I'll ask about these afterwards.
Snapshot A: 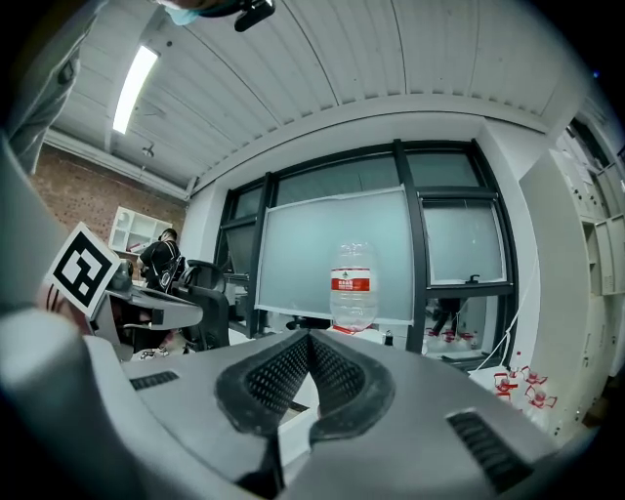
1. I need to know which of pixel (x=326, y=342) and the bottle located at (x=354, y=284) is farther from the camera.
the bottle located at (x=354, y=284)
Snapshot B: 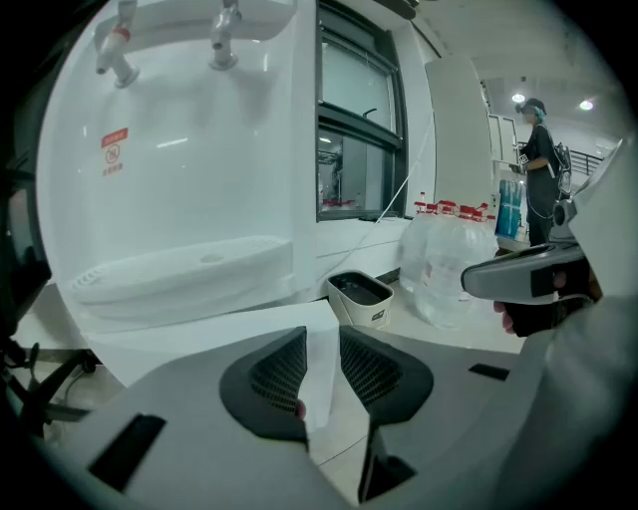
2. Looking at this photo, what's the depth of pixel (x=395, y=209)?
123.2cm
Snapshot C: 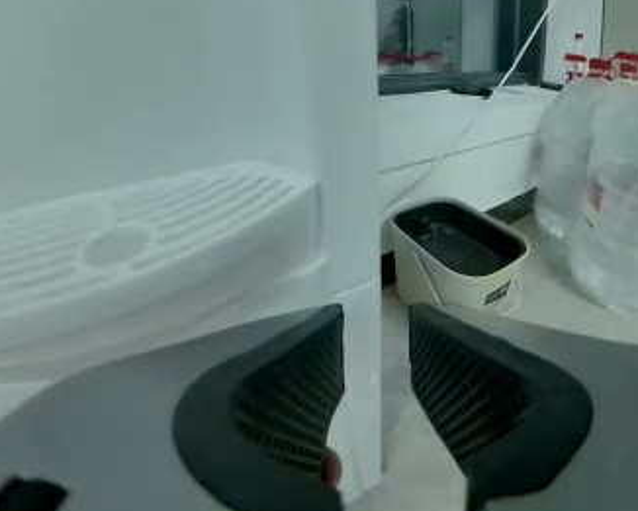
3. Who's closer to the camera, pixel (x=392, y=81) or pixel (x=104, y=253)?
pixel (x=104, y=253)
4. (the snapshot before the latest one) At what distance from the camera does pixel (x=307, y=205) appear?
13.3cm
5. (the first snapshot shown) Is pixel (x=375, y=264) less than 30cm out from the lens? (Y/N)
N
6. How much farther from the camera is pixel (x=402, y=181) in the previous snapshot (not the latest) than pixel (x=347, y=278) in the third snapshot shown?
99.0cm
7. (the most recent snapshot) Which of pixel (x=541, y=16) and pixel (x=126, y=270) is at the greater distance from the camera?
pixel (x=541, y=16)
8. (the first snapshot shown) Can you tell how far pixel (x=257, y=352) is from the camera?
7.0cm
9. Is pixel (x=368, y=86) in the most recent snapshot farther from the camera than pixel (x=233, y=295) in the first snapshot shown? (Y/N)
N
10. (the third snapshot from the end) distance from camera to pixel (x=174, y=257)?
127.3cm
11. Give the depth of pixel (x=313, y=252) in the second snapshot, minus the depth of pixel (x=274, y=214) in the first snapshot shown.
-158.2cm
